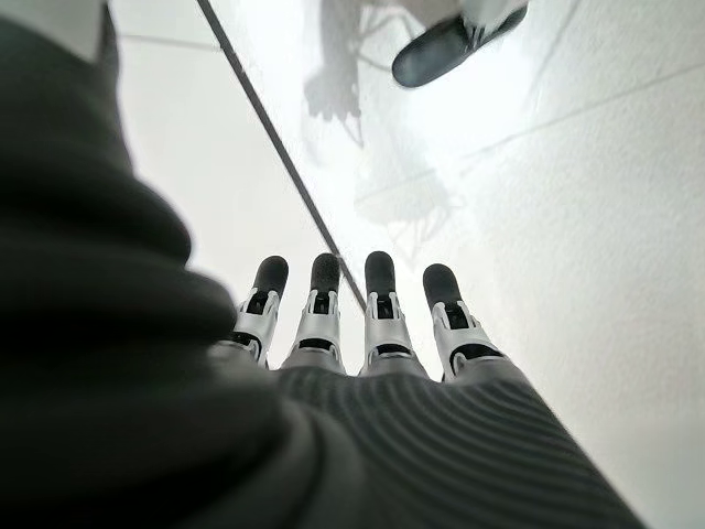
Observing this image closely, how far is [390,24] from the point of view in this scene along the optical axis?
0.48m

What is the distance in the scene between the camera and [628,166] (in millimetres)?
498

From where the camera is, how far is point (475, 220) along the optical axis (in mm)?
583

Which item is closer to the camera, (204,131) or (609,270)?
(204,131)

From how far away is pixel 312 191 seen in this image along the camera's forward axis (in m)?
0.61

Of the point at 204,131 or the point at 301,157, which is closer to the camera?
the point at 204,131

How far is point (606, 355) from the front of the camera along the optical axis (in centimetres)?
66.0

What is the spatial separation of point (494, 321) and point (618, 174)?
0.33m

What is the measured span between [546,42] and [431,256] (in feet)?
1.17

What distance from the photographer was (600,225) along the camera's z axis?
1.797ft

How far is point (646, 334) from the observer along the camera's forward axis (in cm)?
62.1

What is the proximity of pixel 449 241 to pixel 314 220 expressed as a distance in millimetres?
256

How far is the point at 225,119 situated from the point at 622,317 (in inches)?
30.80

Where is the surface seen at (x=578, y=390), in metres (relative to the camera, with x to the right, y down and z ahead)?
(0.557, 0.268, 0.711)

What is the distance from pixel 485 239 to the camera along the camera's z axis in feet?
1.95

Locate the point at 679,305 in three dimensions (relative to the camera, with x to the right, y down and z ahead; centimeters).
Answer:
(64.6, 6.9, 58.1)

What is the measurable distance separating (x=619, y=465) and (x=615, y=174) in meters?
0.74

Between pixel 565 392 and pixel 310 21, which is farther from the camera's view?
pixel 565 392

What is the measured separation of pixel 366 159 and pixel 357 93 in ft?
0.34

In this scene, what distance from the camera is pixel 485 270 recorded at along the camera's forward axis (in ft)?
2.04

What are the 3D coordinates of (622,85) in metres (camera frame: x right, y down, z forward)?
(0.422, -0.258, 0.451)
